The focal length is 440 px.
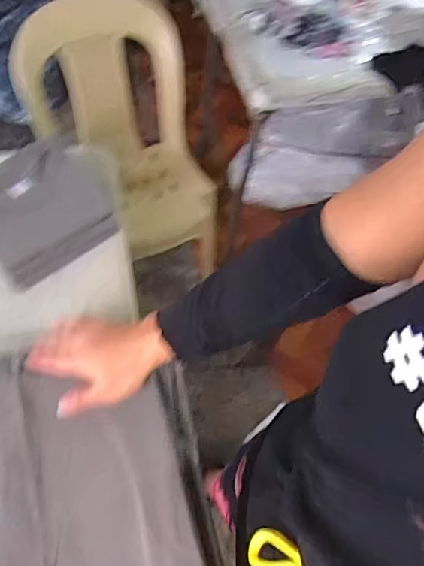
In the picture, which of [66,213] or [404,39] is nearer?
[66,213]

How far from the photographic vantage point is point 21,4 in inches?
66.00

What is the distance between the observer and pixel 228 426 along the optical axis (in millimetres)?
1331

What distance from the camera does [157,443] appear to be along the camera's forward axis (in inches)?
19.08

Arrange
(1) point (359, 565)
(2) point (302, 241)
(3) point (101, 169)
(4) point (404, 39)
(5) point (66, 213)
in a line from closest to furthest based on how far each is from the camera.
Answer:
(1) point (359, 565) < (2) point (302, 241) < (5) point (66, 213) < (3) point (101, 169) < (4) point (404, 39)

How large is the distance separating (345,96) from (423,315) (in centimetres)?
98.3

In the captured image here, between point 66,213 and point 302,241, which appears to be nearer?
point 302,241

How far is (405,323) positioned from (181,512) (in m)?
0.35

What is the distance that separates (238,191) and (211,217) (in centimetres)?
59.5

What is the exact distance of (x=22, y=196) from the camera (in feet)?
2.14

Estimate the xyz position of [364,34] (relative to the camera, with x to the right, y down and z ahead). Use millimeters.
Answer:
(375, -638, 1169)

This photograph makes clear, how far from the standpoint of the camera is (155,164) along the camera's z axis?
130.5 centimetres

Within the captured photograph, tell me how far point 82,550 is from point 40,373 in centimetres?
18.8

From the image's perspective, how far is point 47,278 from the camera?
66.7 cm

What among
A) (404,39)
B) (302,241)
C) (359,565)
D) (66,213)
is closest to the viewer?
(359,565)

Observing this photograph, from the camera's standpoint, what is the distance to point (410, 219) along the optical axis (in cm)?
28.6

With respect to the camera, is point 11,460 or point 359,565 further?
point 11,460

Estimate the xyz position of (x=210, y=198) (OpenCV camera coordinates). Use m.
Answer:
(-0.015, -0.246, 1.250)

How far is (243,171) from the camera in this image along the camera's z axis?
5.665ft

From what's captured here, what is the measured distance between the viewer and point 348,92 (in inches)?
41.38

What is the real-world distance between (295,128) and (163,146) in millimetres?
443

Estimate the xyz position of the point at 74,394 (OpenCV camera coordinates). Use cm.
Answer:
(-15.8, 12.5, 47.9)
